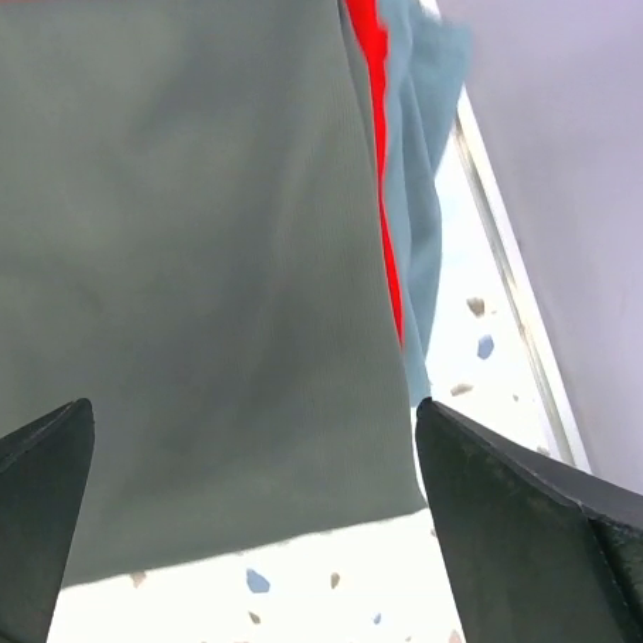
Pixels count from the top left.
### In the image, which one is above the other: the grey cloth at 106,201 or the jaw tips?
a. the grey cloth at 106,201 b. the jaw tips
a

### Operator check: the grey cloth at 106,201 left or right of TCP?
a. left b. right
a

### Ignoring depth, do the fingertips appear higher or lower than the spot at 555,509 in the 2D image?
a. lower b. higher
b

